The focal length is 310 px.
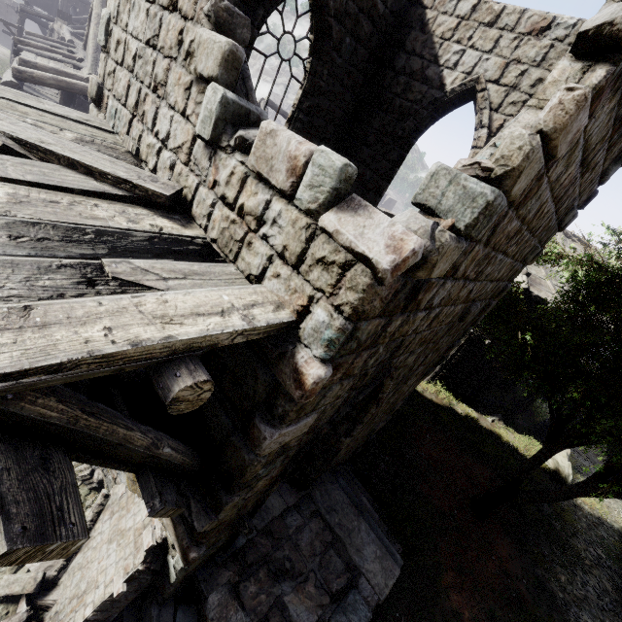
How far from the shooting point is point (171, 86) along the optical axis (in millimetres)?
3523

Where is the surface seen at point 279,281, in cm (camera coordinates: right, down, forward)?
(-27, -25, 263)

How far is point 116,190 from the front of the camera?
298cm

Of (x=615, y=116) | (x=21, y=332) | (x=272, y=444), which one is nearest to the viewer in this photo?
(x=21, y=332)

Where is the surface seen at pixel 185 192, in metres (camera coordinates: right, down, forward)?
(-1.41, -1.33, 3.50)

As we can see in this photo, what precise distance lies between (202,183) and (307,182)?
1496mm

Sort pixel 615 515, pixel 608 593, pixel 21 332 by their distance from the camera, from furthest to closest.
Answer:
pixel 615 515 → pixel 608 593 → pixel 21 332

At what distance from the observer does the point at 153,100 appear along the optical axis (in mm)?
3824

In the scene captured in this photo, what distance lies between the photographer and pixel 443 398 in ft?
53.0

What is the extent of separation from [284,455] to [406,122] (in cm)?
758

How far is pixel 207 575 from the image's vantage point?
493cm

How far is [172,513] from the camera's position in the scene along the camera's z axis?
2691 millimetres

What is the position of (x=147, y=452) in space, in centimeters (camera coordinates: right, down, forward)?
(-128, 110, 243)

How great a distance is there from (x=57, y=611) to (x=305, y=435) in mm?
4551

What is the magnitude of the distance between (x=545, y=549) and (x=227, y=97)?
14901 millimetres

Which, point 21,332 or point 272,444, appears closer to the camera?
point 21,332

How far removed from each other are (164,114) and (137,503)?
18.5 ft

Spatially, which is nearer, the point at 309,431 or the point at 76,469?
the point at 309,431

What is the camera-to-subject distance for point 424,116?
23.3ft

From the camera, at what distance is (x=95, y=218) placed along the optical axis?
2.58 metres

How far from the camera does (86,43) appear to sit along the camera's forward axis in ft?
58.1

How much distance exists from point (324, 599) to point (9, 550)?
20.0 feet

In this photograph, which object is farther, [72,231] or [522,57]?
[522,57]
